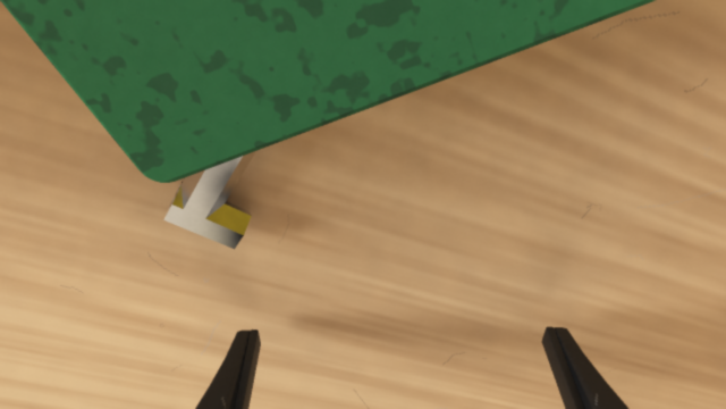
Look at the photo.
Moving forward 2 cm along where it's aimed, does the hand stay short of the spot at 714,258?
No.
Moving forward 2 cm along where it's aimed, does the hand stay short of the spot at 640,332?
No.
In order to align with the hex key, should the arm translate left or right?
left
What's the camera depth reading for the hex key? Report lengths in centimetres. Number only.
10.2
